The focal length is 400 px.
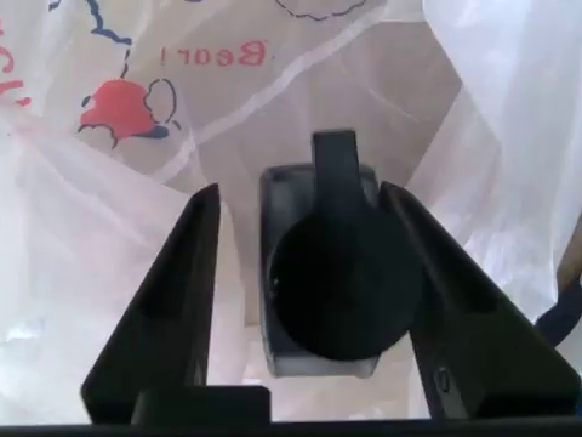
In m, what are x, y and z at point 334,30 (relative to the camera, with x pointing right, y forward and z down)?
(0.026, 0.239, -0.113)

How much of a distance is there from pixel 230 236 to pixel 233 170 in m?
0.039

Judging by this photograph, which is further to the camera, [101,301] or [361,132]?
[361,132]

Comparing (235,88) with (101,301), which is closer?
(101,301)

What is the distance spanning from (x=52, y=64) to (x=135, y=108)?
0.060m

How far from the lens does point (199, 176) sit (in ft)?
0.718

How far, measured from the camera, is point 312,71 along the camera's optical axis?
0.774ft

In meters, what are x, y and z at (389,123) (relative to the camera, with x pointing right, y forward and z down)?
(0.054, 0.221, -0.052)

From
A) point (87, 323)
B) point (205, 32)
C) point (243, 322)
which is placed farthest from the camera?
point (205, 32)

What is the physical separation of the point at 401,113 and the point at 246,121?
0.087 m

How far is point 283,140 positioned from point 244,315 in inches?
3.93

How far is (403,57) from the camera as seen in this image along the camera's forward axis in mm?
230

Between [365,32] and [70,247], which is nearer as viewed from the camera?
[70,247]

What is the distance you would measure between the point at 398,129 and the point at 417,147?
0.016m

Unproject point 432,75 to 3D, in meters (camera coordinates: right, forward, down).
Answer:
(0.077, 0.222, -0.078)

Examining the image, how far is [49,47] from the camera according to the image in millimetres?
157

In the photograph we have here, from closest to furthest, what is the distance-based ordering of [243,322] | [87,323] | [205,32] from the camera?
[87,323] < [243,322] < [205,32]

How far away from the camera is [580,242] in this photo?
7.70 inches

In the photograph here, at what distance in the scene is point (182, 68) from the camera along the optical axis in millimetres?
229

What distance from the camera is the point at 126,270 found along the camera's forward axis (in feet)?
0.554

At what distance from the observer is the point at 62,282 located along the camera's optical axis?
0.515ft

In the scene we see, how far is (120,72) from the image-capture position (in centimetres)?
21.3

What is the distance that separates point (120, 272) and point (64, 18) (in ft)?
0.364
